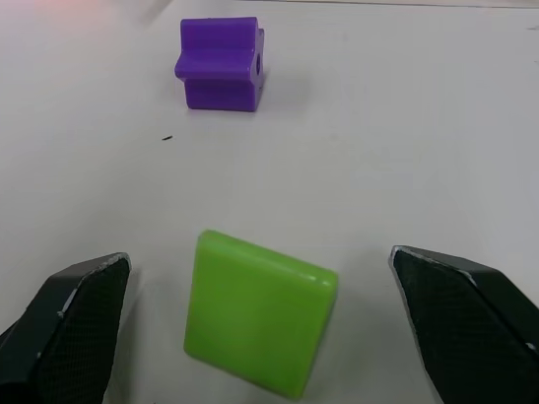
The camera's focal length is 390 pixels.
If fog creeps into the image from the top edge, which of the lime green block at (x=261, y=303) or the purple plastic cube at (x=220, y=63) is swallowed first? the purple plastic cube
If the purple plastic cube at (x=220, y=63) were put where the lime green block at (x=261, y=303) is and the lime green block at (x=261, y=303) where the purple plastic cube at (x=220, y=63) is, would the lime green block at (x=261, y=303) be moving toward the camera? no
